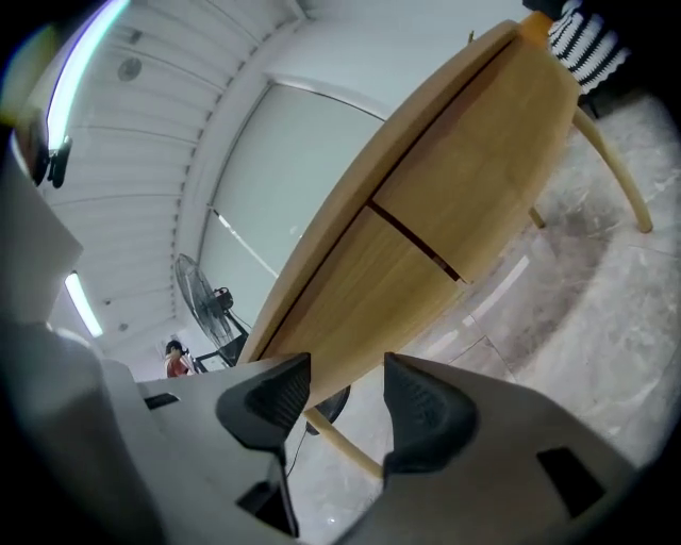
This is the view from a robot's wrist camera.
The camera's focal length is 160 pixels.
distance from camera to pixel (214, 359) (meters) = 1.4
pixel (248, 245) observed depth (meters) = 1.8
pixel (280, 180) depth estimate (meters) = 1.5
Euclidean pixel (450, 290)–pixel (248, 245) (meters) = 2.1
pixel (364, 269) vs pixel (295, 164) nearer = pixel (364, 269)
